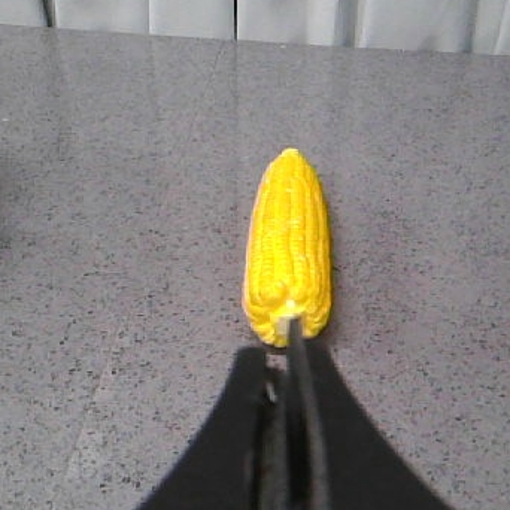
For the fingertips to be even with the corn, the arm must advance 28.1 cm.
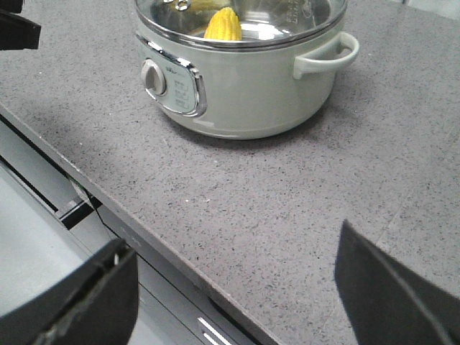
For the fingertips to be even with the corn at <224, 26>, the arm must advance 37.3 cm.
